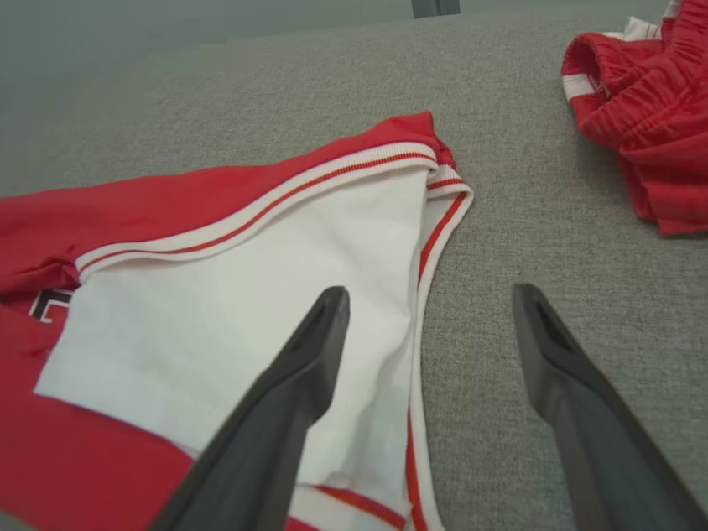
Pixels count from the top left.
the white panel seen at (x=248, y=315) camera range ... 0.163 meters
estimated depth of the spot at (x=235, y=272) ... 0.176 meters
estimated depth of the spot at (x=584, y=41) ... 0.185 meters
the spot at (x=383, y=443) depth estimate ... 0.127 meters
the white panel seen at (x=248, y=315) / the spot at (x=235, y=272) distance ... 0.023 meters
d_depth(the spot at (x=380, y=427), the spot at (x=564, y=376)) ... 0.057 meters
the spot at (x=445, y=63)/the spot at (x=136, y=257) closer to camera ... The spot at (x=136, y=257)
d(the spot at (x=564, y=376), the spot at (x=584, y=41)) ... 0.187 meters
